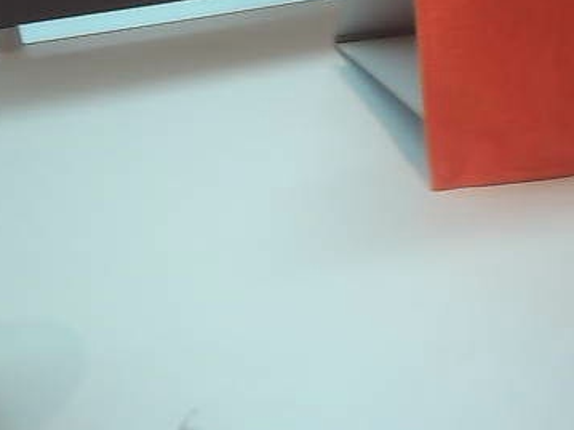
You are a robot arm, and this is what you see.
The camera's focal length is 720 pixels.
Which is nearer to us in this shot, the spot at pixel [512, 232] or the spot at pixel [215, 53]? The spot at pixel [512, 232]
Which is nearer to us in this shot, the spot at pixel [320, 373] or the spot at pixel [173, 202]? The spot at pixel [320, 373]
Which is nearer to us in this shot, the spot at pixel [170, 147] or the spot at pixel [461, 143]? The spot at pixel [461, 143]
